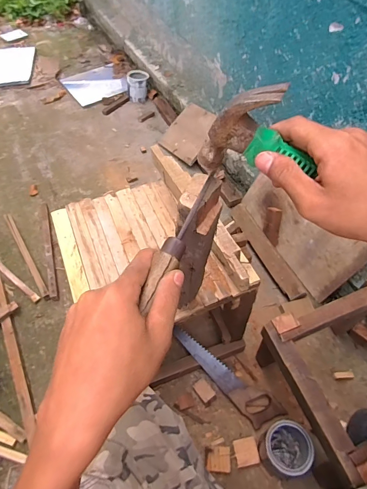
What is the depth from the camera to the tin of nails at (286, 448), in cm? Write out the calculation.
Edge pixels: (289, 419), (289, 477)
True size parallel to the image plane ~ 14.4 cm
Size in the image = 477 - 419 = 58 px
Focal length ~ 330 px
Depth = focal length * true size / size in the image = 330 * 14.4 / 58 = 81.9 cm
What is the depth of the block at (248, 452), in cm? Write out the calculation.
Edge pixels: (243, 437), (249, 466)
True size parallel to the image plane ~ 7.7 cm
Size in the image = sqrt((249 - 243)**2 + (466 - 437)**2) = 30 px
Depth = focal length * true size / size in the image = 330 * 7.7 / 30 = 84.7 cm
